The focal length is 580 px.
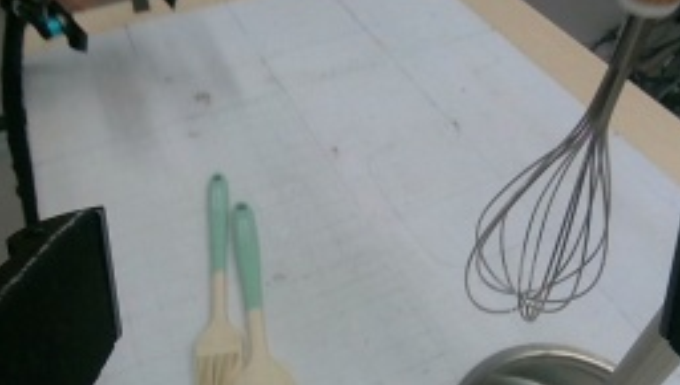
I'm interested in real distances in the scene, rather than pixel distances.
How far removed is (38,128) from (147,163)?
0.129 meters

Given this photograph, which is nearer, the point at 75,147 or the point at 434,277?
the point at 434,277

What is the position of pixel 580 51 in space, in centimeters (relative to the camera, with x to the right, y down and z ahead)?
(26.6, -15.6, 64.8)

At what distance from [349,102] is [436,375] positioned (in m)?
0.293

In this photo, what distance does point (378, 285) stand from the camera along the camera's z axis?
42.9 cm

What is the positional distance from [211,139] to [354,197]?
15.4 centimetres

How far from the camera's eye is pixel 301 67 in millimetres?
617

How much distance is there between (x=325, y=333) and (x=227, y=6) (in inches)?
18.28

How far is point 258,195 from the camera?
492 millimetres

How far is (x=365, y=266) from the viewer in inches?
17.34

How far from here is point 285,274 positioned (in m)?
0.436

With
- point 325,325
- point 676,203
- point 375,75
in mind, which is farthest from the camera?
point 375,75

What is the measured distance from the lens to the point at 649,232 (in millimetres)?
459

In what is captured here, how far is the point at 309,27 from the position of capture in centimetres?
67.0

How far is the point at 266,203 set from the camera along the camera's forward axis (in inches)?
19.13

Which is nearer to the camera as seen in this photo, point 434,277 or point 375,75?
point 434,277

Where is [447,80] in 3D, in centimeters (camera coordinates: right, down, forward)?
(11.0, -11.5, 59.8)
